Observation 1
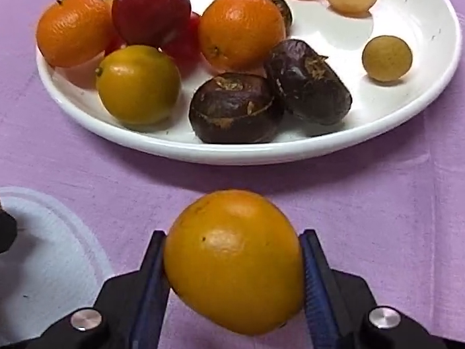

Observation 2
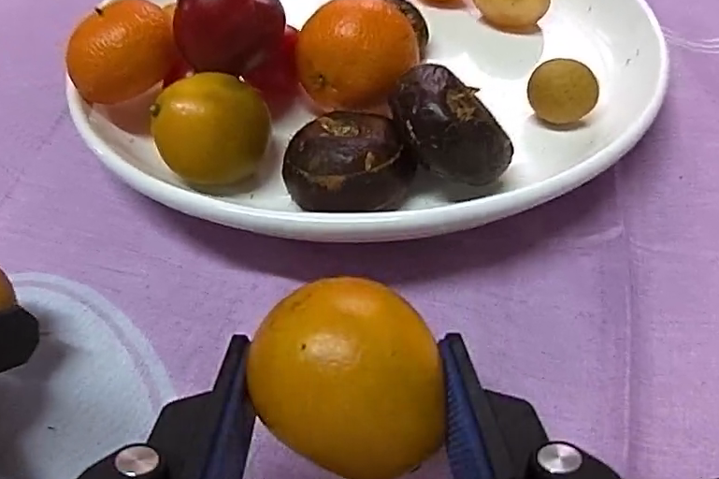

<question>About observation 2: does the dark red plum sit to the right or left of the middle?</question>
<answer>left</answer>
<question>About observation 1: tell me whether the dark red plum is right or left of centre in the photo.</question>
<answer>left</answer>
